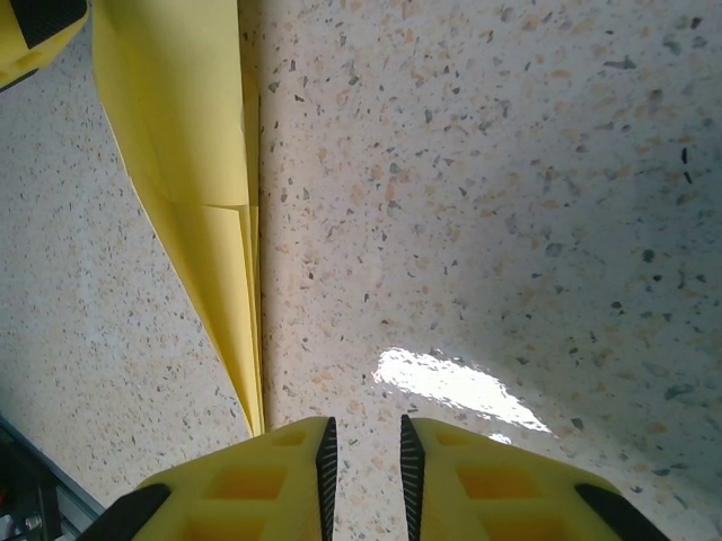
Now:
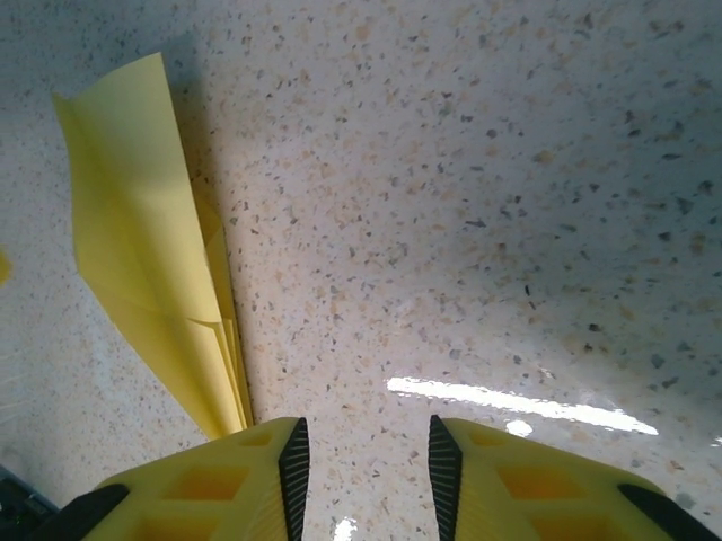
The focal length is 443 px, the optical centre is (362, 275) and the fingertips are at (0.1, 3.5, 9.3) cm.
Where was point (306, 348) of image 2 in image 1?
[344, 248]
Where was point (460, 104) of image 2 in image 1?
out of view
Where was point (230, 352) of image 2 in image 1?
[252, 249]
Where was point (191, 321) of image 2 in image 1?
[210, 207]
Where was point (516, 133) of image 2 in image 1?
out of view
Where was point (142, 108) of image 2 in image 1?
out of view
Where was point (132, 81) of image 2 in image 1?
out of view
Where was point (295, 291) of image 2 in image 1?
[341, 173]
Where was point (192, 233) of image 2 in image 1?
[231, 93]
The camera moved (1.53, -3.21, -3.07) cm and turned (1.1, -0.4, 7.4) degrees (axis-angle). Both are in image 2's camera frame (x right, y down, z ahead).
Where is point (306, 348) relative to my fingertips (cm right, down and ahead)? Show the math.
Same point in image 1: (344, 248)
Lens distortion: small
Corrected for the turn = (344, 248) rotated by (-1.1, 0.4, -7.4) degrees = (344, 259)
Parallax in y = 259 - 348 = -89 px
Pixels from centre = 259 - 275 = -16 px
Depth = (focal length · move down - pixels from centre · move ahead) / parallax = (443 · (-3.21) - (-16) · (-3.07)) / (-89) = (-1422.03 - 49.12) / (-89) = -1471.15 / (-89) = 16.5 cm
Right of the camera = (x - centre x) · depth / focal length = (306 - 362) · 16.5 / 443 = -2.1 cm
Down from the camera = (y - centre y) · depth / focal length = (348 - 275) · 16.5 / 443 = 2.7 cm
From the fingertips = (right, down, depth) - fingertips = (-2.1, 2.7, 16.5) - (0.1, 3.5, 9.3) = (-2.2, -0.8, 7.2) cm
Between the fingers? no
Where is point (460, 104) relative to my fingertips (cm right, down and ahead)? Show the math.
Same point in image 1: out of view, so can't triangulate
Depth ≈ 11.2 cm
Right of the camera = (x - centre x) · depth / focal length = (460 - 362) · 11.2 / 443 = 2.5 cm
Down from the camera = (y - centre y) · depth / focal length = (104 - 275) · 11.2 / 443 = -4.3 cm
From the fingertips = (right, down, depth) - fingertips = (2.5, -4.3, 11.2) - (0.1, 3.5, 9.3) = (2.4, -7.8, 1.9) cm
Between the fingers? no
